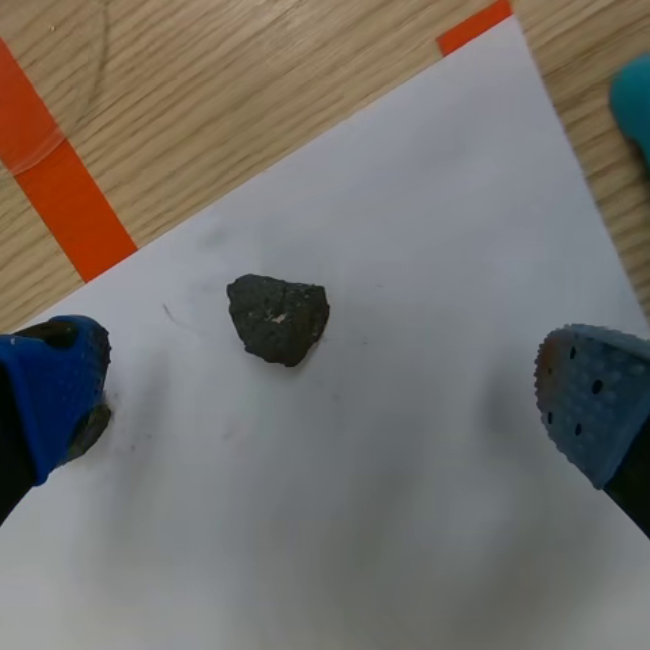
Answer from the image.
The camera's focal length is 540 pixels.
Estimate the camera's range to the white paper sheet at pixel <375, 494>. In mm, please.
Somewhere near 171 mm.
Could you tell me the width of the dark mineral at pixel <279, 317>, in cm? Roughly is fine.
3 cm wide.
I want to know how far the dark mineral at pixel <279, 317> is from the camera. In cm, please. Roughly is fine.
Its depth is about 14 cm.
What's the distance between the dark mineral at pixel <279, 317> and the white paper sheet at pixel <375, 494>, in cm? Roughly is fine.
7 cm
